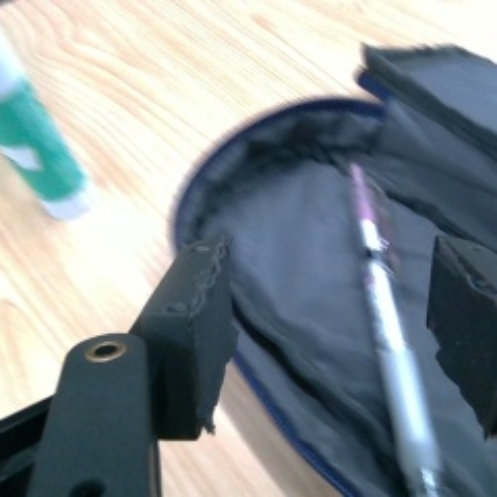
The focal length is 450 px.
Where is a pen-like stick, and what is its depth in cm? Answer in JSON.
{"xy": [419, 458], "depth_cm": 13.4}
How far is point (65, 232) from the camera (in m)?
0.220
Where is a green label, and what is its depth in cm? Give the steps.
Pixel: (13, 119)
Edge pixels: (9, 157), (54, 128)
Apparent span = √((54 - 9)² + (157 - 128)²) = 54 px
Physical span ≈ 2.2 cm
Distance from the camera = focal length · physical span / apparent span = 450 · 2.2 / 54 = 18.3 cm
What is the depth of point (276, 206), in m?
0.203
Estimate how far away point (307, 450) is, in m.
0.129
